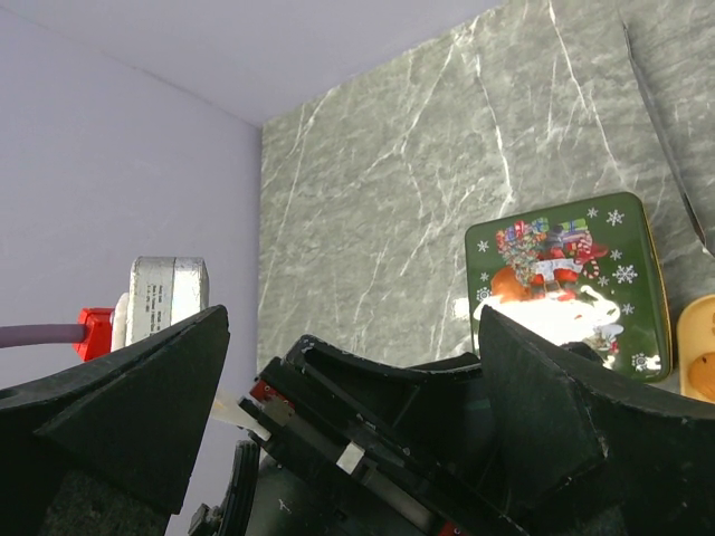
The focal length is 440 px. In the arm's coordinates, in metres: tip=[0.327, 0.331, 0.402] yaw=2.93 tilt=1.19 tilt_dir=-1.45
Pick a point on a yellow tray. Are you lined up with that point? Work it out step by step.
Yellow tray: pixel (696, 323)
Where the gripper would land if it went straight down: (611, 341)
Gap right in the image: about 0.072 m
Gap up in the image: about 0.014 m
Image right, in the arm's axes = (cos(yaw), sin(yaw)) = (cos(2.93), sin(2.93)) = (-0.978, 0.210)
Image up, in the arm's axes = (-sin(yaw), cos(yaw)) = (-0.210, -0.978)
Move = gap right * image right + gap up * image up = 0.072 * (-0.978, 0.210) + 0.014 * (-0.210, -0.978) = (-0.073, 0.001) m
Target = tip + move = (0.327, 0.331) + (-0.073, 0.001) = (0.254, 0.332) m
Distance to move = sqrt((-0.073)^2 + 0.001^2) = 0.073 m
Lined up (within 0.02 m)? 0.073 >= 0.02, so no
